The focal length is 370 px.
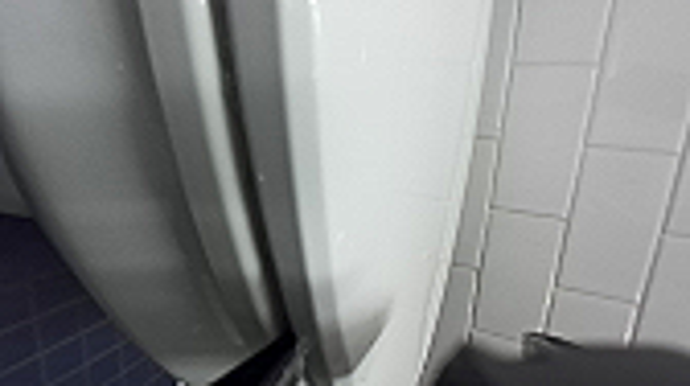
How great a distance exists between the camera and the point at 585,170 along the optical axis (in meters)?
0.422

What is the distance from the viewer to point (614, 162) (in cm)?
41.0

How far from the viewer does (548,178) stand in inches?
17.33

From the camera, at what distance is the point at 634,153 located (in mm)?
402

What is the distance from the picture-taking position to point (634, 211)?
40.4 centimetres

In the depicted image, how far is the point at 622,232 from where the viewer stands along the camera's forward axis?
411 mm

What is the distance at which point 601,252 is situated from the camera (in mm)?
422

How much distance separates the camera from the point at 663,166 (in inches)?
15.43

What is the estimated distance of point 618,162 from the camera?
1.340 feet
